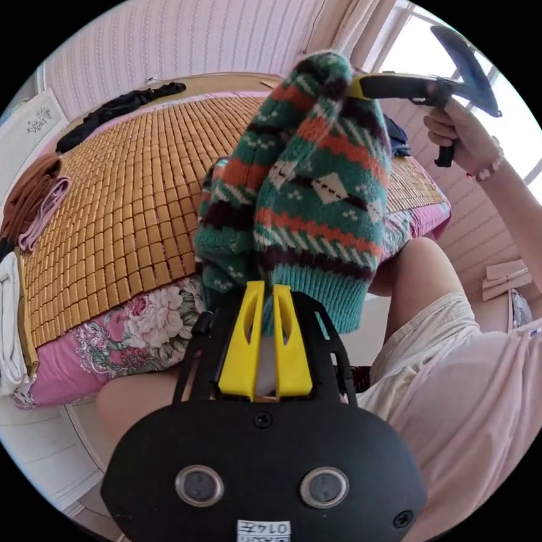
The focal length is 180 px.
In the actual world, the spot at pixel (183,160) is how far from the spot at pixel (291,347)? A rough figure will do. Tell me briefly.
41cm or so.

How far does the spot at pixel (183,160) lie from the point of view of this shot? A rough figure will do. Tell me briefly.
Looks like 31cm.

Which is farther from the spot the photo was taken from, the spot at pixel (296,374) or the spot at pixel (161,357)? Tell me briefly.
The spot at pixel (161,357) is farther.

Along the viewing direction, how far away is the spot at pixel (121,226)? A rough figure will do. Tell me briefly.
Around 23cm.

